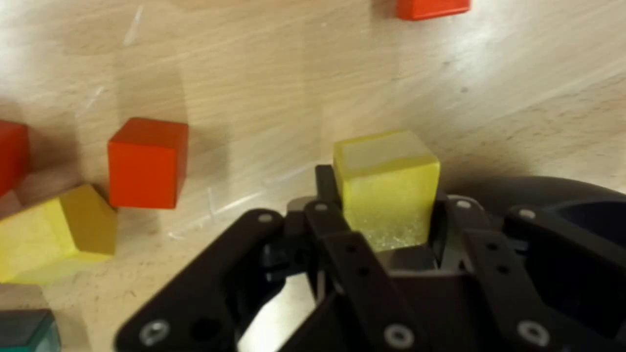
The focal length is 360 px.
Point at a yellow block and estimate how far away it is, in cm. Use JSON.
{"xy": [389, 190], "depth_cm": 13.1}
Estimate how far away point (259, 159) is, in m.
0.198
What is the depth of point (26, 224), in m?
0.161
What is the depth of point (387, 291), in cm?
7.7
